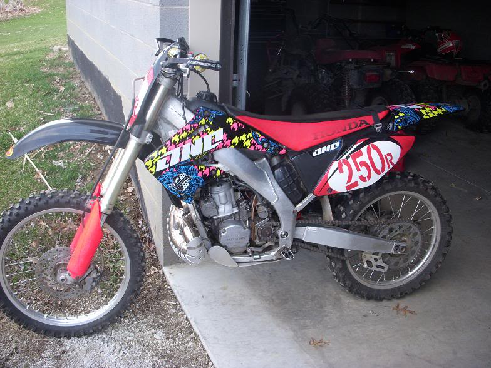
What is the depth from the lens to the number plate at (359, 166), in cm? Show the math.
Edges: (329, 186), (401, 148)
Real size across the line of sight: about 35.2 cm
Apparent size = sqrt((401 - 329)^2 + (186 - 148)^2) = 81 px
Focal length: about 540 px
Distance from the camera = focal length * real size / apparent size = 540 * 35.2 / 81 = 234.7 cm
